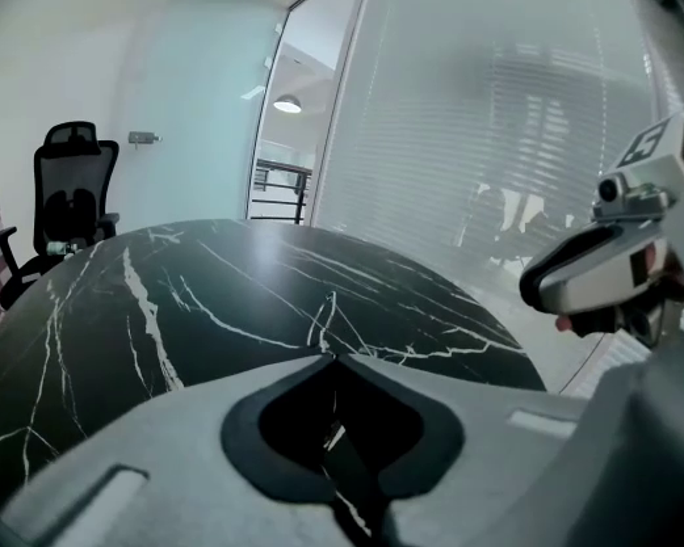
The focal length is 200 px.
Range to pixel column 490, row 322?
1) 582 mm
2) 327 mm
2) 327 mm
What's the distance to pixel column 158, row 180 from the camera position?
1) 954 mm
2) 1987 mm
1) 954 mm
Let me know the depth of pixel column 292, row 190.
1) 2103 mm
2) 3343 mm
1) 2103 mm
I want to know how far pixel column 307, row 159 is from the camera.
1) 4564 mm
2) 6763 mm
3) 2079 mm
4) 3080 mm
3) 2079 mm
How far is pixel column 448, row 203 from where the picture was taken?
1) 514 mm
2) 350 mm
1) 514 mm
